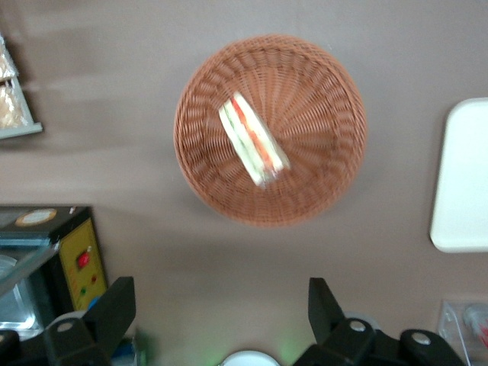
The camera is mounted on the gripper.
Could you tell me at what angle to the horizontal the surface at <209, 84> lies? 57°
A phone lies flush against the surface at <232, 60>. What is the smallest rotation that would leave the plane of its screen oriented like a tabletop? 60°
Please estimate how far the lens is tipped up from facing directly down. 19°
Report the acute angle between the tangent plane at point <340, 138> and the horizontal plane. 58°
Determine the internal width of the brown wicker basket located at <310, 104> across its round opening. 27 cm
